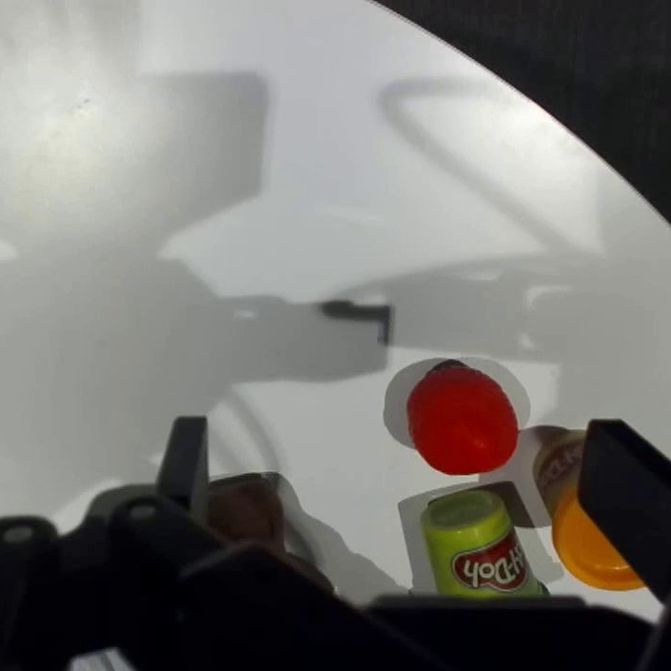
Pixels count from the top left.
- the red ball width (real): 41 mm
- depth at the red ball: 271 mm
